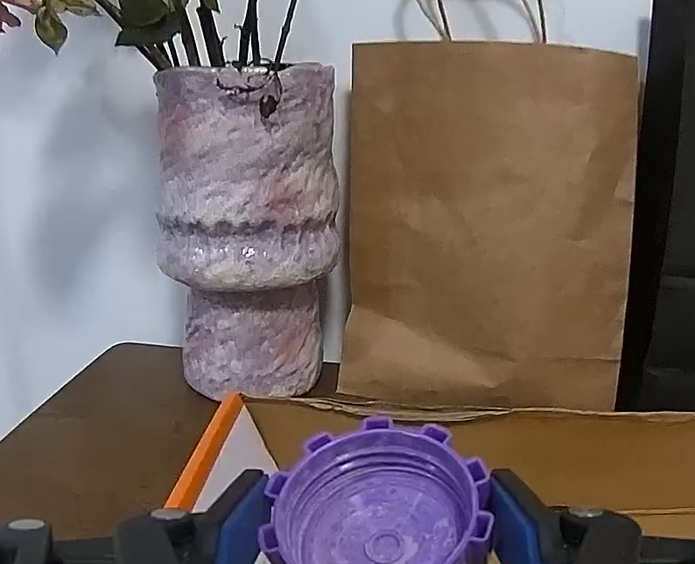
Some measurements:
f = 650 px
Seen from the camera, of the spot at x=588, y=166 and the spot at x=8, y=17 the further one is the spot at x=588, y=166.
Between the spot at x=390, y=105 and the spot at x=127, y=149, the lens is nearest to the spot at x=390, y=105.
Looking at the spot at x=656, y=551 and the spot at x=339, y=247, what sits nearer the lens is the spot at x=656, y=551.
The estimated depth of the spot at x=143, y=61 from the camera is 0.52 meters.
